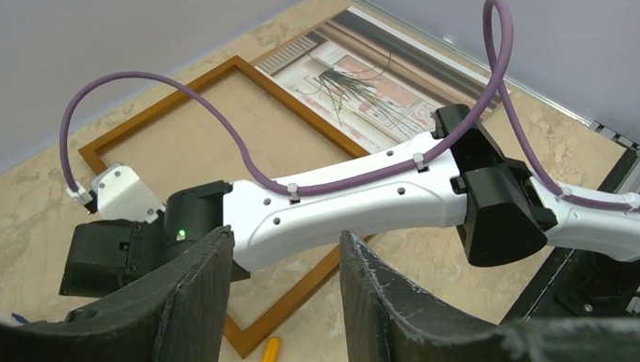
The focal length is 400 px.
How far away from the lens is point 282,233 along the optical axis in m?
0.299

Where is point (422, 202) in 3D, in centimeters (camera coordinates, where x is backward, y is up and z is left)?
(-29.0, -1.6, -7.3)

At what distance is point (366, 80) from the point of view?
76.0 cm

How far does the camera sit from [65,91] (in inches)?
25.85

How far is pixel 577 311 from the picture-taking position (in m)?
0.524

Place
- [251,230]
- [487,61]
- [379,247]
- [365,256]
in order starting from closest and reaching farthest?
[365,256]
[251,230]
[379,247]
[487,61]

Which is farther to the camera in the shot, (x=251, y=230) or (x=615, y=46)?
(x=615, y=46)

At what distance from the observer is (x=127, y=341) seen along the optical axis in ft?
0.186

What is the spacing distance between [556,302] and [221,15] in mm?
756

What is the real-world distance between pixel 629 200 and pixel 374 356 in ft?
1.559

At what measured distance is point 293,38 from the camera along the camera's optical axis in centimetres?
83.0

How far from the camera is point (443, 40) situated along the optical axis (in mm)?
872

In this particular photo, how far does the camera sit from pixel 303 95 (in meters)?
0.738

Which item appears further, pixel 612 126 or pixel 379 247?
pixel 612 126

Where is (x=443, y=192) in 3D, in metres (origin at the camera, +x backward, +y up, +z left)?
(-0.286, -0.008, -0.087)

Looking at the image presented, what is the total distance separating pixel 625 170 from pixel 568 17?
0.894ft

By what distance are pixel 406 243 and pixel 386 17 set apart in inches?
21.97

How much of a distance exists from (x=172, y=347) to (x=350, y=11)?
911 millimetres

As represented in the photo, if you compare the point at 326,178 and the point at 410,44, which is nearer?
the point at 326,178

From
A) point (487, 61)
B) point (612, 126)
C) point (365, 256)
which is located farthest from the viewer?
point (487, 61)

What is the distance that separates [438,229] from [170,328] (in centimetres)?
55.5

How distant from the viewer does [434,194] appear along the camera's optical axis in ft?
0.944

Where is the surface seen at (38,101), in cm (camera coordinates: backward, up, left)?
(-63.3, 13.1, 46.1)
